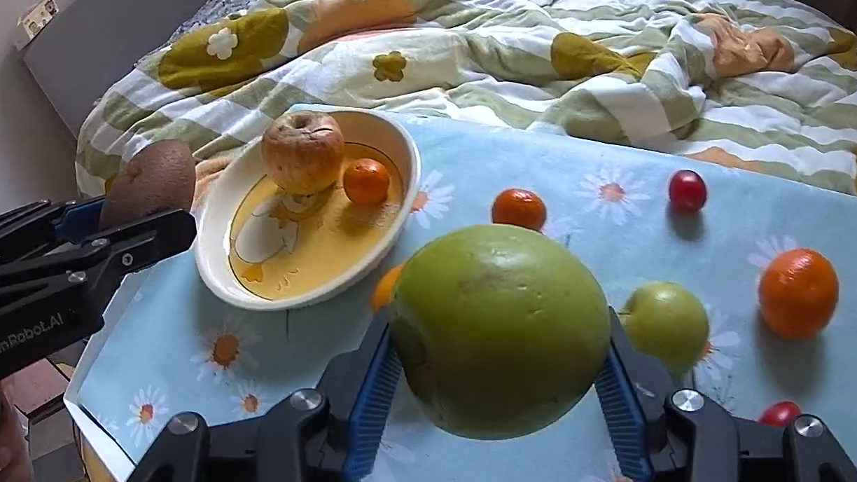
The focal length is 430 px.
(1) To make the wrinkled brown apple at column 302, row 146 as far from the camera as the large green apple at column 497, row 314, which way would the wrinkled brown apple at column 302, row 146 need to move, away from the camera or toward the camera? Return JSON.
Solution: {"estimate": "toward the camera"}
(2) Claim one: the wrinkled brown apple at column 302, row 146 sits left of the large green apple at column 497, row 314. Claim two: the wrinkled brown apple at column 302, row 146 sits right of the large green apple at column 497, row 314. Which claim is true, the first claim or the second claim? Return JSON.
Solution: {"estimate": "the first claim"}
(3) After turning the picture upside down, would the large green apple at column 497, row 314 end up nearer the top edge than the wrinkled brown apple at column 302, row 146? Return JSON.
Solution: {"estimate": "yes"}
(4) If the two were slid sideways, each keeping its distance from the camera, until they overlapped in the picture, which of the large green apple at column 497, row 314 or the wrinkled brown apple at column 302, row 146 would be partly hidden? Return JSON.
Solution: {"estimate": "the wrinkled brown apple"}
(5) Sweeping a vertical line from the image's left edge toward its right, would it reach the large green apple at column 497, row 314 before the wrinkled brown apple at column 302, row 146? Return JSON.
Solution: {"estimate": "no"}
